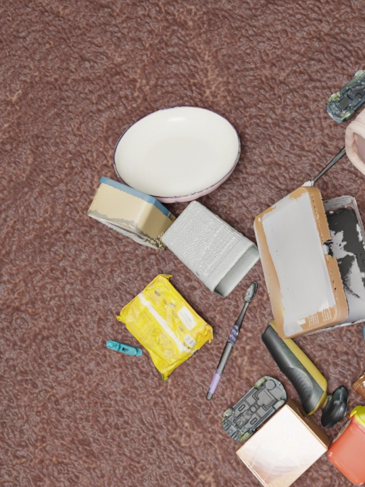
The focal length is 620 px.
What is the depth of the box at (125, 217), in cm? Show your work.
Opposite edges: (94, 196), (168, 228)
Physical size across the view ≈ 11.5 cm
Apparent size = √((168 − 94)² + (228 − 196)²) = 81 px
Depth = focal length × physical size ÷ apparent size = 620 × 11.5 ÷ 81 = 88.0 cm
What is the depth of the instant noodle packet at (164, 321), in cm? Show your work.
Opposite edges: (139, 292), (191, 356)
Physical size across the view ≈ 12.2 cm
Apparent size = √((191 − 139)² + (356 − 292)²) = 82 px
Depth = focal length × physical size ÷ apparent size = 620 × 12.2 ÷ 82 = 92.2 cm
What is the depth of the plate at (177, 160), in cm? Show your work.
Opposite edges: (113, 153), (240, 153)
Physical size across the view ≈ 19.1 cm
Apparent size = 240 − 113 = 127 px
Depth = focal length × physical size ÷ apparent size = 620 × 19.1 ÷ 127 = 93.2 cm
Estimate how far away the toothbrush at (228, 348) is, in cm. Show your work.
Opposite edges: (255, 281), (207, 399)
Physical size across the view ≈ 18.8 cm
Apparent size = √((255 − 207)² + (399 − 281)²) = 127 px
Depth = focal length × physical size ÷ apparent size = 620 × 18.8 ÷ 127 = 91.8 cm
